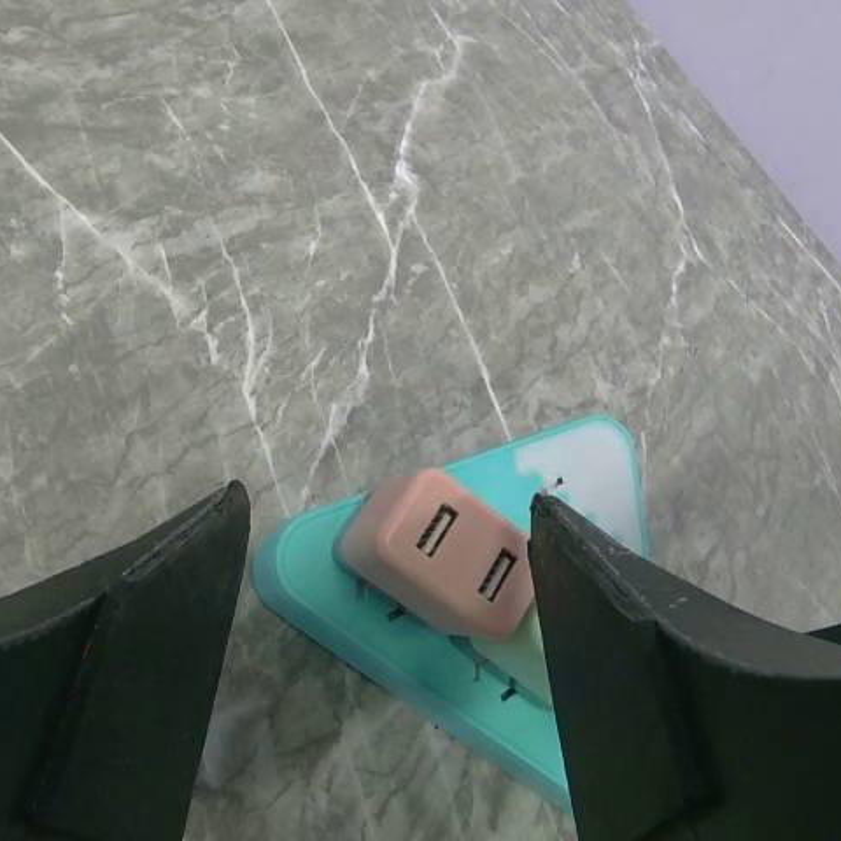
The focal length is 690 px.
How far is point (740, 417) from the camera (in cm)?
37.9
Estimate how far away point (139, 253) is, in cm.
23.9
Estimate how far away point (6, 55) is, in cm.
24.7
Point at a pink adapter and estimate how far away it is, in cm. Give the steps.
Position in the image: (426, 542)
Edge pixels: (366, 500), (526, 610)
Span in pixels = sqrt((526 - 366)^2 + (610 - 500)^2) = 194 px
True span: about 4.7 cm
Distance from the camera = focal length * true span / span in pixels = 690 * 4.7 / 194 = 16.7 cm
